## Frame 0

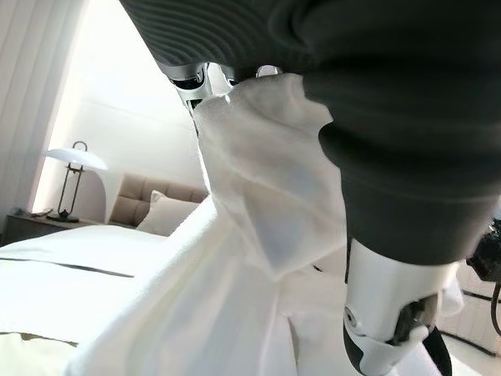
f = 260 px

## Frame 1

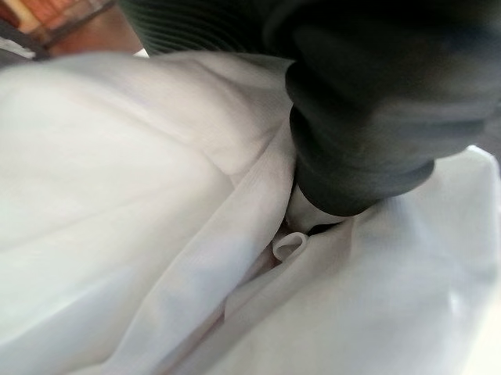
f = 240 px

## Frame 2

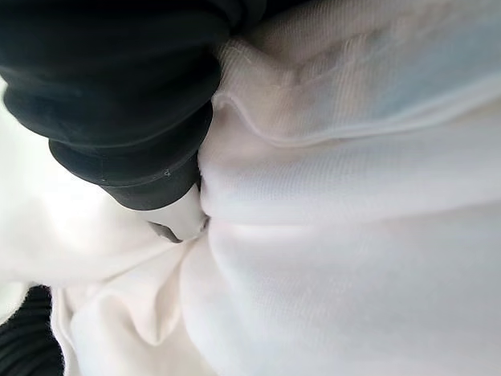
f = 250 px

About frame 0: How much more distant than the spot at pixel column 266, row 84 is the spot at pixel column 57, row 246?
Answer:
~0.979 m.
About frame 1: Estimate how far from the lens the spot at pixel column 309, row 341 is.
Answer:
~0.078 m.
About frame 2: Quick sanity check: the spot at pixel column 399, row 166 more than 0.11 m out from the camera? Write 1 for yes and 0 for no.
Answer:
0
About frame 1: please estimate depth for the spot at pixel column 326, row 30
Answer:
~0.057 m.
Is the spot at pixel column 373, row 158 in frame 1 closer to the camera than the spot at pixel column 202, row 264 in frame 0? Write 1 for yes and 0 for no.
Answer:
1
